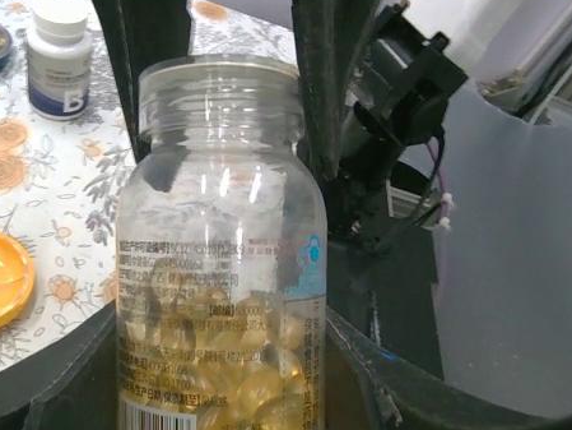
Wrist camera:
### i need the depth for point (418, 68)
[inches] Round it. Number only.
15

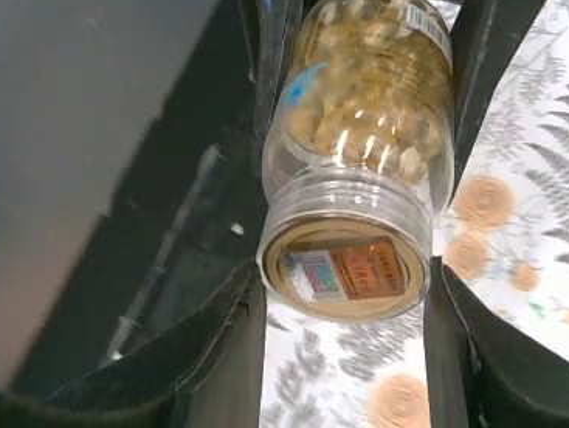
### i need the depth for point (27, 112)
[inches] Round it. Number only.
19

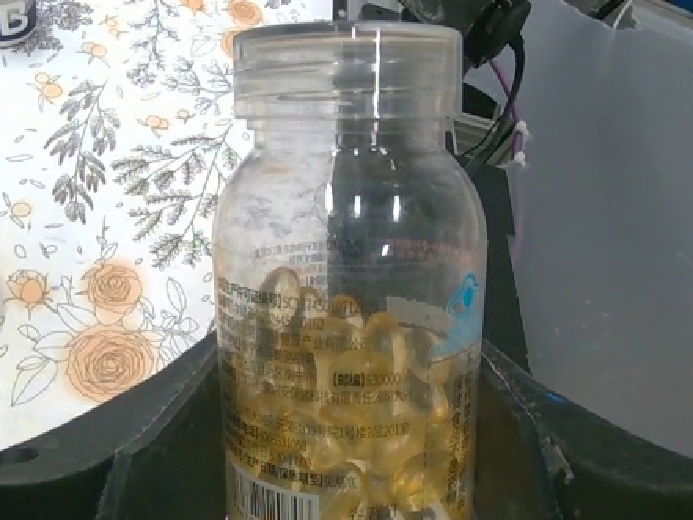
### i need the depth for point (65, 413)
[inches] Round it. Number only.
11

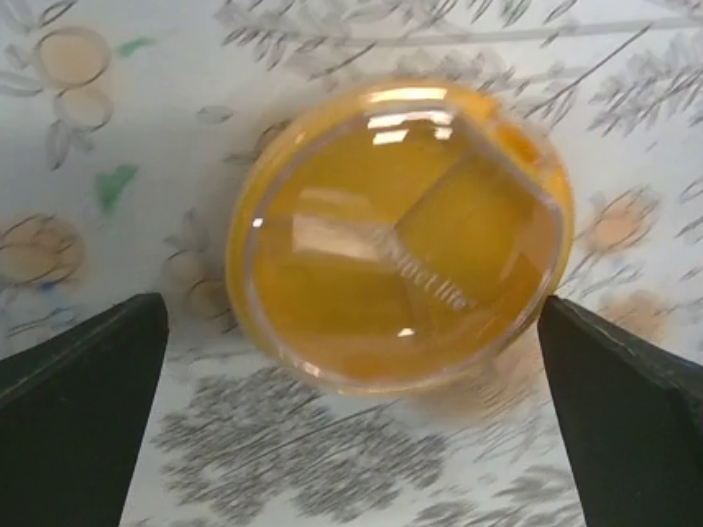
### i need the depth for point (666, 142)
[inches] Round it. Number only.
6

